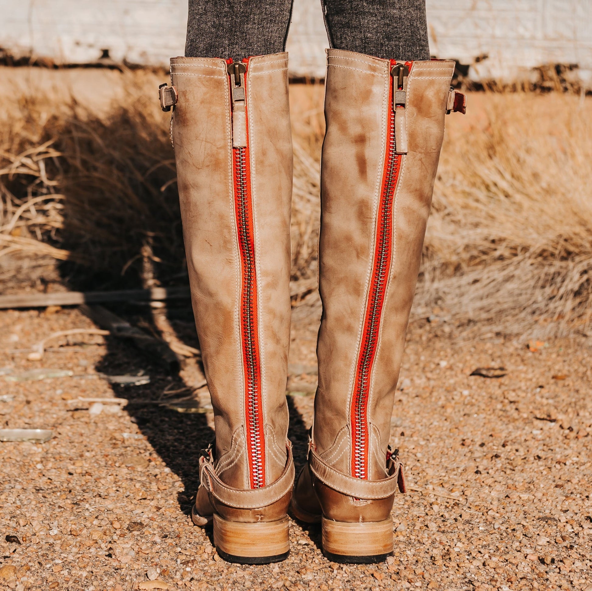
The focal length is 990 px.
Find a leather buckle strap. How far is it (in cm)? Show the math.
Position in the image: (358, 482)
Edge pixels: (311, 471), (404, 487)
Size in the image = √((404 − 311)² + (487 − 471)²) = 94 px
Real size ≈ 8.1 cm
Depth = focal length × real size ÷ size in the image = 990 × 8.1 ÷ 94 = 85.3 cm
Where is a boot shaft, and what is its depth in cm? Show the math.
Position in the image: (239, 248)
Edge pixels: (227, 62), (254, 488)
Size in the image = √((254 − 227)² + (488 − 62)²) = 427 px
Real size ≈ 35.3 cm
Depth = focal length × real size ÷ size in the image = 990 × 35.3 ÷ 427 = 81.8 cm
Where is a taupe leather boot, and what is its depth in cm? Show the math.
Position in the image: (366, 287)
Edge pixels: (341, 561), (391, 60)
Size in the image = √((391 − 341)² + (561 − 60)²) = 503 px
Real size ≈ 42.2 cm
Depth = focal length × real size ÷ size in the image = 990 × 42.2 ÷ 503 = 83.1 cm
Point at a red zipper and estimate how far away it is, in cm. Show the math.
Position in the image: (248, 274)
Edge pixels: (236, 64), (257, 487)
Size in the image = √((257 − 236)² + (487 − 64)²) = 424 px
Real size ≈ 35.2 cm
Depth = focal length × real size ÷ size in the image = 990 × 35.2 ÷ 424 = 82.2 cm
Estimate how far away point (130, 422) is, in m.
1.15
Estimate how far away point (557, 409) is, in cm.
118.9
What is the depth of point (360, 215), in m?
0.81
